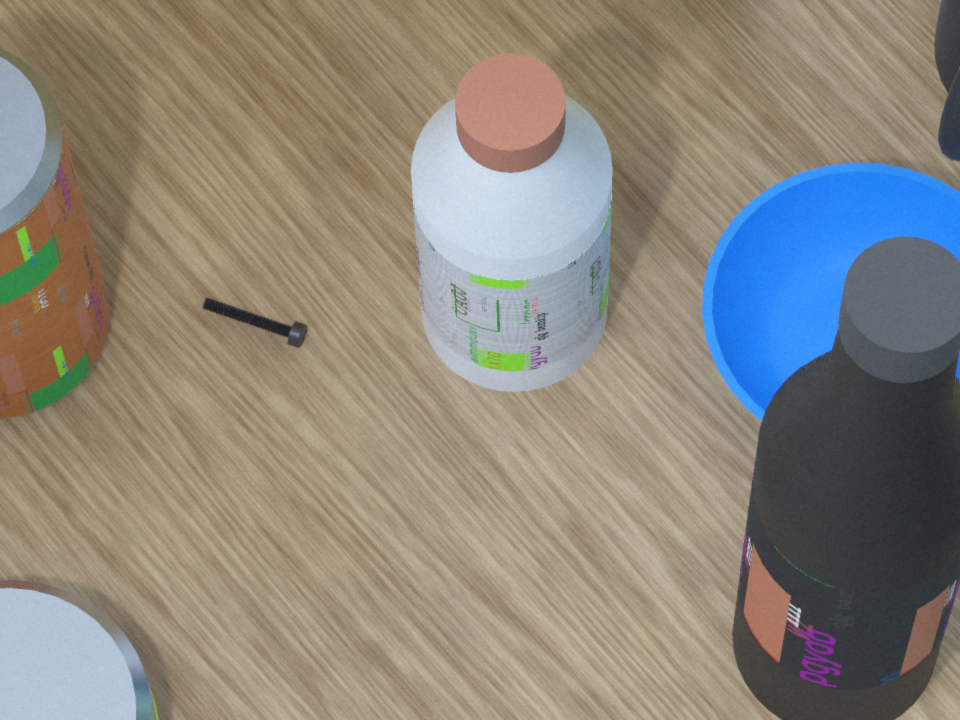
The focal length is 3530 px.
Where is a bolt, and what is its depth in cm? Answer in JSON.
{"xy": [259, 321], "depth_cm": 107.1}
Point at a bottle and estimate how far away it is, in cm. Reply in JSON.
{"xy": [859, 501], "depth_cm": 87.8}
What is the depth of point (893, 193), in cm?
106.6
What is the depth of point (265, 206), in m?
1.093
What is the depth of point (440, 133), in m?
0.985
